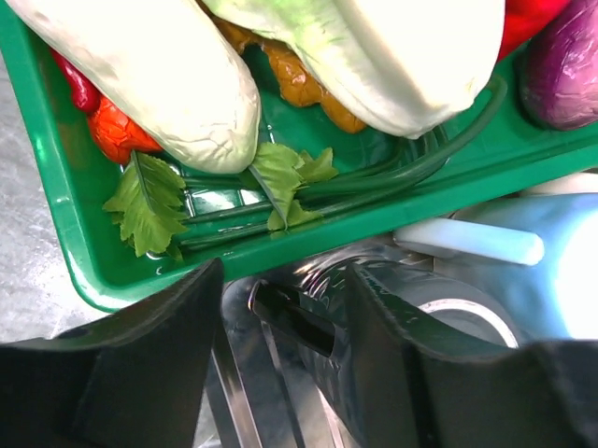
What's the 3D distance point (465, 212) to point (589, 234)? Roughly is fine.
About 6 cm.
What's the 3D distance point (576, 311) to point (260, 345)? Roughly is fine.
About 16 cm.
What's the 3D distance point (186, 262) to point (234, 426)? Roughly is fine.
About 10 cm.
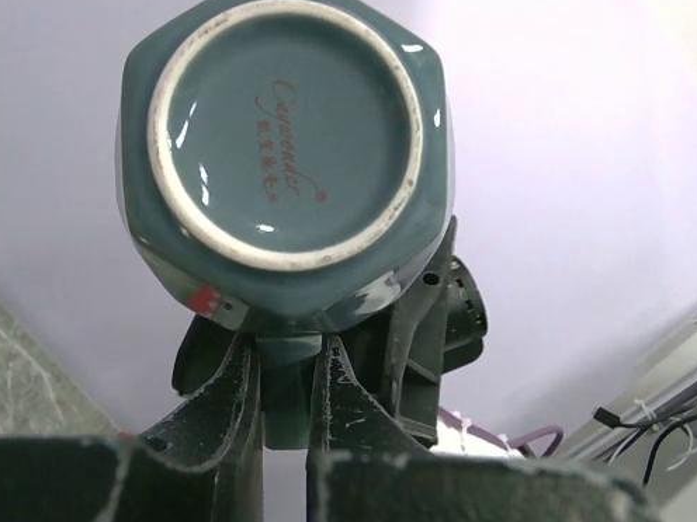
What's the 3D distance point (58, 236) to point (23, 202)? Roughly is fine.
About 6 cm.
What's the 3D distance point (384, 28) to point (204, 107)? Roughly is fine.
About 4 cm.
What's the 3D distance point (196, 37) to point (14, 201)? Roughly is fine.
About 74 cm.
